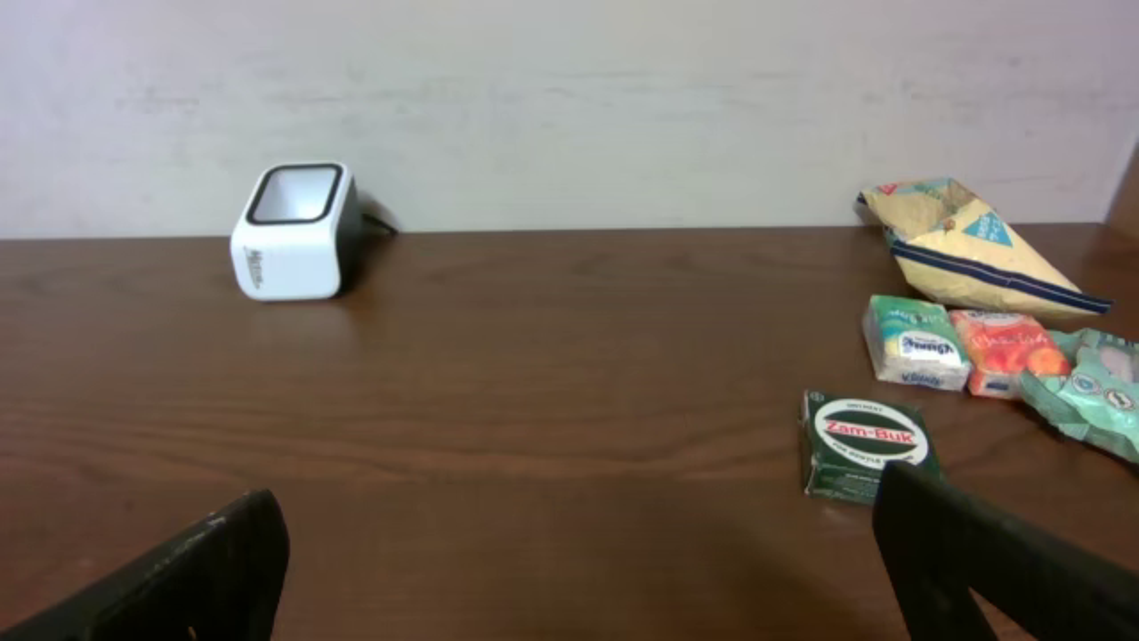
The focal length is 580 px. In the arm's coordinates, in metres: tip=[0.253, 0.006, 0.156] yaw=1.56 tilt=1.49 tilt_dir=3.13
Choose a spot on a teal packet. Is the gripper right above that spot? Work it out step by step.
Teal packet: at (1086, 401)
Spot straight below the gripper: below the picture
Error right in the picture ≈ 0.297 m
Error up in the picture ≈ 0.201 m
Picture right, in the arm's axes = (cos(yaw), sin(yaw)) = (cos(1.56), sin(1.56)) = (0.011, 1.000)
Picture up, in the arm's axes = (-sin(yaw), cos(yaw)) = (-1.000, 0.011)
Move = error right × picture right + error up × picture up = 0.297 × (0.011, 1.000) + 0.201 × (-1.000, 0.011) = (-0.198, 0.299) m
New position = tip + move = (0.253, 0.006) + (-0.198, 0.299) = (0.055, 0.305) m
Length of the move = √((-0.198)² + 0.299²) = 0.359 m
Lined up (within 0.02 m)? 0.359 ≥ 0.02, so no
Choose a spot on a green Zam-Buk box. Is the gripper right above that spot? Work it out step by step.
Green Zam-Buk box: at (860, 435)
Spot straight below the gripper: below the picture
Error right in the picture ≈ 0.156 m
Error up in the picture ≈ 0.175 m
Picture right, in the arm's axes = (cos(yaw), sin(yaw)) = (cos(1.56), sin(1.56)) = (0.011, 1.000)
Picture up, in the arm's axes = (-sin(yaw), cos(yaw)) = (-1.000, 0.011)
Move = error right × picture right + error up × picture up = 0.156 × (0.011, 1.000) + 0.175 × (-1.000, 0.011) = (-0.173, 0.158) m
New position = tip + move = (0.253, 0.006) + (-0.173, 0.158) = (0.080, 0.164) m
Length of the move = √((-0.173)² + 0.158²) = 0.234 m
Lined up (within 0.02 m)? 0.234 ≥ 0.02, so no
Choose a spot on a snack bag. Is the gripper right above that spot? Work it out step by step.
Snack bag: at (1009, 346)
Spot straight below the gripper: below the picture
Error right in the picture ≈ 0.286 m
Error up in the picture ≈ 0.253 m
Picture right, in the arm's axes = (cos(yaw), sin(yaw)) = (cos(1.56), sin(1.56)) = (0.011, 1.000)
Picture up, in the arm's axes = (-sin(yaw), cos(yaw)) = (-1.000, 0.011)
Move = error right × picture right + error up × picture up = 0.286 × (0.011, 1.000) + 0.253 × (-1.000, 0.011) = (-0.250, 0.289) m
New position = tip + move = (0.253, 0.006) + (-0.250, 0.289) = (0.003, 0.295) m
Length of the move = √((-0.250)² + 0.289²) = 0.382 m
Lined up (within 0.02 m)? 0.382 ≥ 0.02, so no
